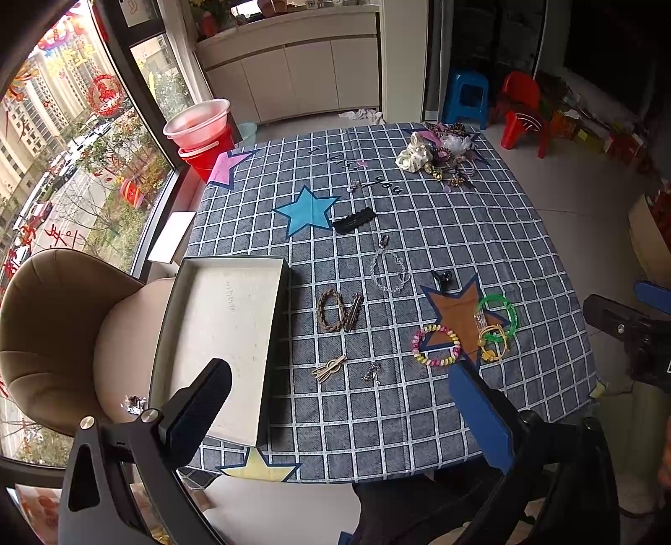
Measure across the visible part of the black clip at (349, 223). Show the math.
Physical span ≈ 8.3 cm
Edge pixels: (334, 230), (375, 212)
Apparent span = √((375 − 334)² + (230 − 212)²) = 45 px
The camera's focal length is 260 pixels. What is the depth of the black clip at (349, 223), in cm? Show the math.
Depth = focal length × physical span ÷ apparent span = 260 × 8.3 ÷ 45 = 48.0 cm
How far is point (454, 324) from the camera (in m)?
0.365
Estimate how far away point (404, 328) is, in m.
0.371
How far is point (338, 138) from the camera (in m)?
0.592
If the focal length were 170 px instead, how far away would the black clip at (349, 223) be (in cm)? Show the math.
Depth = focal length × physical span ÷ apparent span = 170 × 8.3 ÷ 45 = 31.4 cm
